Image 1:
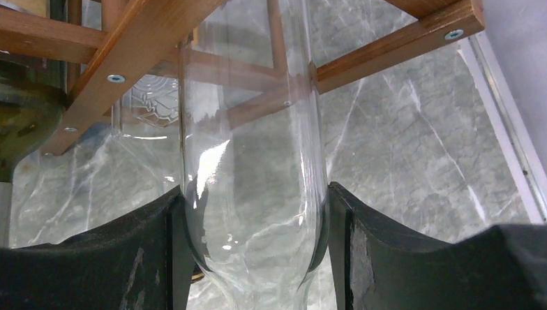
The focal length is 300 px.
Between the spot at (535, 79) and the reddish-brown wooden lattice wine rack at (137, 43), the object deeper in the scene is the spot at (535, 79).
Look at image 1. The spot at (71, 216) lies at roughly 295 mm from the camera.
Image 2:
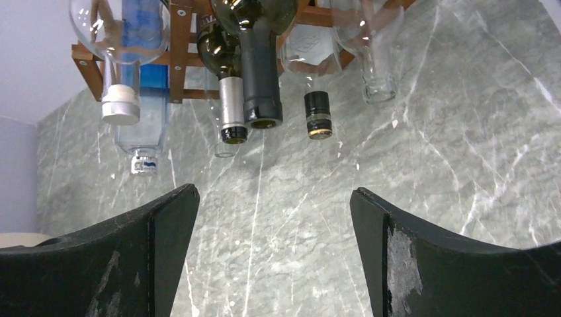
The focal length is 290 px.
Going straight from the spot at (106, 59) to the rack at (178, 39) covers 75 mm.
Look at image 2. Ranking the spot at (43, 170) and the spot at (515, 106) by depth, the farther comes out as the spot at (43, 170).
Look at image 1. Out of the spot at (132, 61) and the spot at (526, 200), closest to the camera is the spot at (132, 61).
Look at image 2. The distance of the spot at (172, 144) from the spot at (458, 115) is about 486 mm.
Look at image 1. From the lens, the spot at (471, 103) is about 277 mm away.
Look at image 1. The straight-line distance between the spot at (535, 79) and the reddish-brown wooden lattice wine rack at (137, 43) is 344 mm.
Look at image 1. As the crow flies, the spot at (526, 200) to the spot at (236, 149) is 282 mm.
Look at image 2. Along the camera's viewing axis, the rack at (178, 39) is 310 mm out.
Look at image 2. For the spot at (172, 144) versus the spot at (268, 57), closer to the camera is the spot at (268, 57).
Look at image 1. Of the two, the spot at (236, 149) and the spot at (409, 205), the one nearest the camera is the spot at (236, 149).
